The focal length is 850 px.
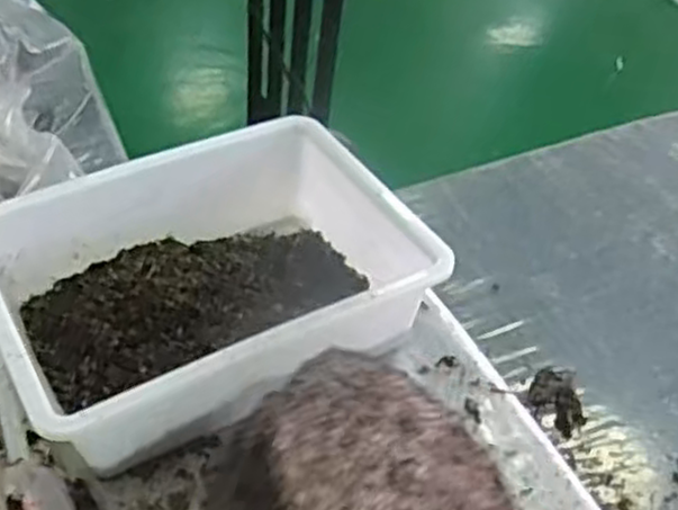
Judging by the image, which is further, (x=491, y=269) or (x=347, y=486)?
(x=491, y=269)

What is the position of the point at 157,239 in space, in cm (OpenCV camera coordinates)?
(-18.0, -1.6, 85.7)

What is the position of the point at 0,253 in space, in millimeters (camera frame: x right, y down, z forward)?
(-307, -1, 786)

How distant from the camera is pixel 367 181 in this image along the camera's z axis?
80.9 cm

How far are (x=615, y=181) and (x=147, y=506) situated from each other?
735mm

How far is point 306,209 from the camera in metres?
0.912

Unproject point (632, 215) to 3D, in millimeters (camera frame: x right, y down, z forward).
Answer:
(371, -50, 1069)

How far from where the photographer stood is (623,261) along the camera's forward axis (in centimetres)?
101.3

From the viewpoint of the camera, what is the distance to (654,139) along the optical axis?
118.1 centimetres

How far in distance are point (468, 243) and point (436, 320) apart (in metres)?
0.235

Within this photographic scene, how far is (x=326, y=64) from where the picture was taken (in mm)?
1411

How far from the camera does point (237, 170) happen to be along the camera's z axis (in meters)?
0.870

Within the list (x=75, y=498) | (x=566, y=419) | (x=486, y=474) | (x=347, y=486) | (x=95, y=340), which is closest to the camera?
(x=347, y=486)

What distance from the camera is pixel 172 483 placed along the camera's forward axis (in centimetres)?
68.3

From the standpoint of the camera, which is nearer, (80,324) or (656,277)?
(80,324)

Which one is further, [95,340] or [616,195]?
[616,195]

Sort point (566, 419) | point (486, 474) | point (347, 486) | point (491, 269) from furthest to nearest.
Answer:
point (491, 269) > point (566, 419) > point (486, 474) > point (347, 486)

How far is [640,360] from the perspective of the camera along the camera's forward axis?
0.908 metres

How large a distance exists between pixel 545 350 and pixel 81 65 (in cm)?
88.4

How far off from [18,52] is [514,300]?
0.819 meters

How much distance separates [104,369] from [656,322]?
0.600m

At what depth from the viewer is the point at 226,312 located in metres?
0.784

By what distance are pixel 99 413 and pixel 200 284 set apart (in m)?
0.211
